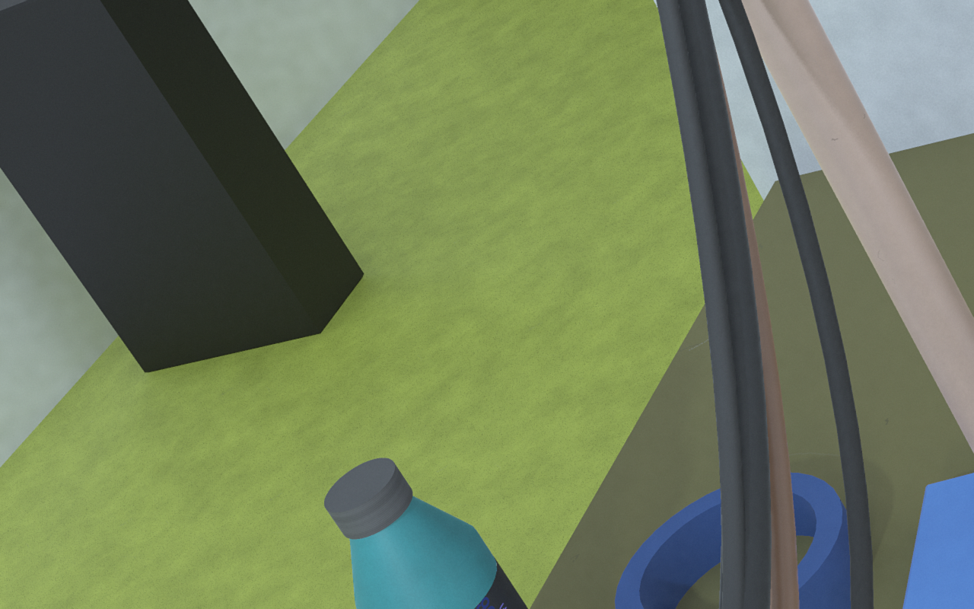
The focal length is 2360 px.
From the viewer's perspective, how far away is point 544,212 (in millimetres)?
3278

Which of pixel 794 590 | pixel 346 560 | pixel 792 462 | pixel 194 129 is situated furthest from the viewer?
pixel 194 129

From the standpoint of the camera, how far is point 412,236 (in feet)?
11.329

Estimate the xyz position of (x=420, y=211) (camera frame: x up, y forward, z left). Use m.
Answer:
(0.139, 3.520, 0.099)

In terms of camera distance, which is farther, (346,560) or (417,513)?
(346,560)

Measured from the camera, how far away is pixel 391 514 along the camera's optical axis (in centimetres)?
85.0

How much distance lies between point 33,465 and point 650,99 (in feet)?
3.449

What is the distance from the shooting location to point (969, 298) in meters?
1.026

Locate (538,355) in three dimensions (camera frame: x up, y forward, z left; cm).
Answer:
(-6.3, 292.0, -6.4)

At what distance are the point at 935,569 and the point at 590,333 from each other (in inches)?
80.53

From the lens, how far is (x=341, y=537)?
9.149 feet

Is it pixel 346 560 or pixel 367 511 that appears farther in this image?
pixel 346 560

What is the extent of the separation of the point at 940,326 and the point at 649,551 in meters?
0.202

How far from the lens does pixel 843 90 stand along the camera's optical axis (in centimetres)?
74.9

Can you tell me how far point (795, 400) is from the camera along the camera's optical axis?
1031 mm

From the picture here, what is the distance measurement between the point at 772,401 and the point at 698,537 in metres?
0.309

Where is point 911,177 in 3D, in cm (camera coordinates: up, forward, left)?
(6.2, 114.7, -20.6)

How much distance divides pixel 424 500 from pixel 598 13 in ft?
4.301

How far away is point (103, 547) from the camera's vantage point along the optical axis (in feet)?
10.203

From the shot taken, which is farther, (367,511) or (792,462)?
(792,462)

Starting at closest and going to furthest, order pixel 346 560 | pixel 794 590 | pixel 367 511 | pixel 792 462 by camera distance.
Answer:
1. pixel 794 590
2. pixel 367 511
3. pixel 792 462
4. pixel 346 560

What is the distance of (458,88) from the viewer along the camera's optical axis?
388.3cm

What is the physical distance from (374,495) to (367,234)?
271.4 centimetres
